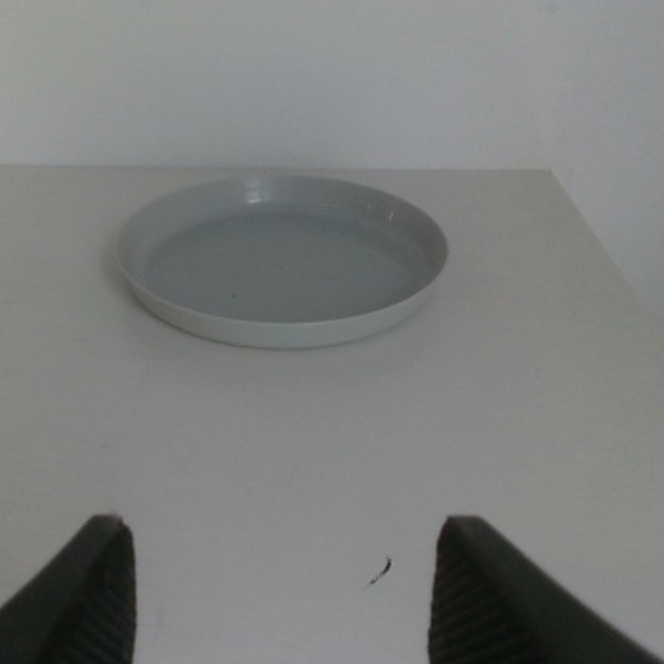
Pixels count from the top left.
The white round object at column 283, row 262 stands 1.8 cm high.
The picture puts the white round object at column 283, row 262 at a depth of 50.7 cm.
